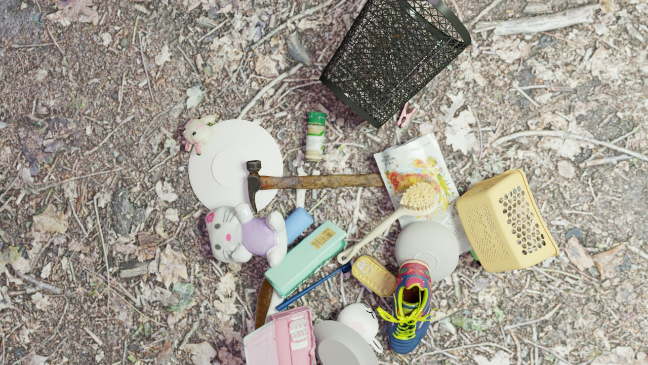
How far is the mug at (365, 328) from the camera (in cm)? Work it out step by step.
Opposite edges: (338, 315), (382, 350)
Physical span ≈ 12.3 cm
Apparent span = √((382 - 338)² + (350 - 315)²) = 56 px
Focal length ≈ 460 px
Depth = focal length × physical span / apparent span = 460 × 12.3 / 56 = 101.0 cm
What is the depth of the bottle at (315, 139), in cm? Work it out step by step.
Opposite edges: (317, 111), (313, 161)
Physical span ≈ 11.2 cm
Apparent span = √((317 - 313)² + (161 - 111)²) = 50 px
Depth = focal length × physical span / apparent span = 460 × 11.2 / 50 = 103.0 cm
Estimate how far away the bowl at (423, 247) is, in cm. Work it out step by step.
Opposite edges: (394, 251), (459, 251)
Physical span ≈ 13.5 cm
Apparent span = 459 - 394 = 65 px
Depth = focal length × physical span / apparent span = 460 × 13.5 / 65 = 95.5 cm
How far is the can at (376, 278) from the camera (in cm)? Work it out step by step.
Opposite edges: (356, 260), (393, 292)
Physical span ≈ 10.6 cm
Apparent span = √((393 - 356)² + (292 - 260)²) = 49 px
Depth = focal length × physical span / apparent span = 460 × 10.6 / 49 = 99.5 cm
